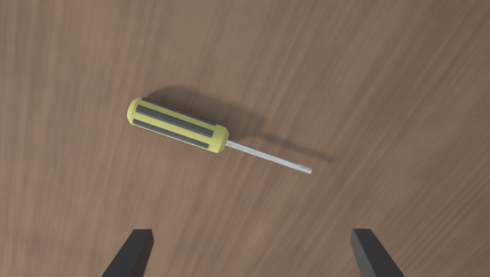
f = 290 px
Measured left/right from the fingertips, the screwdriver at x=191, y=129 sits 3.6 cm to the left.
Depth aside, aligning with the point at x=9, y=24 needs a move of 14.2 cm to the left and 6.8 cm up.
Straight-line range from the fingertips to the point at x=63, y=63: 15.6 cm.
Seen from the wrist camera, the screwdriver at x=191, y=129 sits off the gripper axis vertically, at 1.0 cm up.
With the gripper as reference, the point at x=482, y=221 sits to the right.
